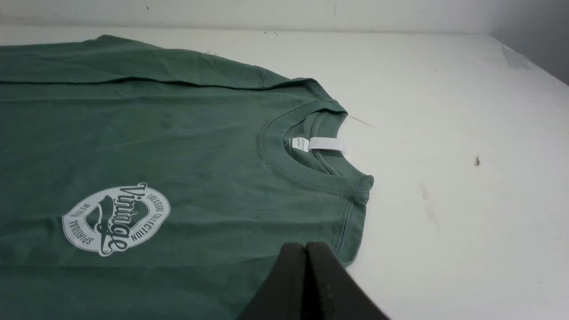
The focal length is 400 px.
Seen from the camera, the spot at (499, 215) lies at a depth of 15in.
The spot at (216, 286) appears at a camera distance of 12in.
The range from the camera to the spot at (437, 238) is 14in.
